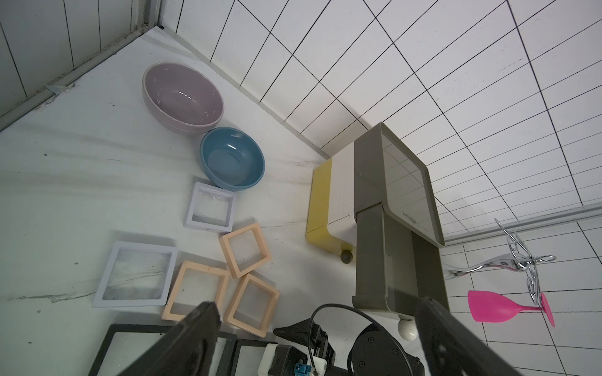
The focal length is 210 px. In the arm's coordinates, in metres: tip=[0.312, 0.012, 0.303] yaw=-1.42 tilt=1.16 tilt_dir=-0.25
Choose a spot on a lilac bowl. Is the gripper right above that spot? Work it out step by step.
Lilac bowl: pixel (182, 98)
Going straight down, the gripper lands at: (170, 317)
Offset right in the picture ≈ -0.077 m, after correcting for the viewing angle (in raw pixels, the point is right of the landing spot)
Offset up in the picture ≈ 0.332 m
Picture right, in the arm's axes = (cos(yaw), sin(yaw)) = (cos(-1.42), sin(-1.42)) = (0.150, -0.989)
Picture up, in the arm's axes = (-sin(yaw), cos(yaw)) = (0.989, 0.150)
Move = offset right × picture right + offset up × picture up = -0.077 × (0.150, -0.989) + 0.332 × (0.989, 0.150) = (0.317, 0.126) m
New position = tip + move = (0.312, 0.012) + (0.317, 0.126) = (0.629, 0.138) m
Length of the move = √(0.317² + 0.126²) = 0.341 m
Lined up (within 0.02 m)? 0.341 ≥ 0.02, so no
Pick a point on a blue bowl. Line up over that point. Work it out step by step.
Blue bowl: pixel (233, 161)
Going straight down, the gripper lands at: (170, 317)
Offset right in the picture ≈ 0.038 m
Offset up in the picture ≈ 0.255 m
Picture right, in the arm's axes = (cos(yaw), sin(yaw)) = (cos(-1.42), sin(-1.42)) = (0.150, -0.989)
Picture up, in the arm's axes = (-sin(yaw), cos(yaw)) = (0.989, 0.150)
Move = offset right × picture right + offset up × picture up = 0.038 × (0.150, -0.989) + 0.255 × (0.989, 0.150) = (0.258, 0.001) m
New position = tip + move = (0.312, 0.012) + (0.258, 0.001) = (0.570, 0.013) m
Length of the move = √(0.258² + 0.001²) = 0.258 m
Lined up already (within 0.02 m)? 0.258 ≥ 0.02, so no
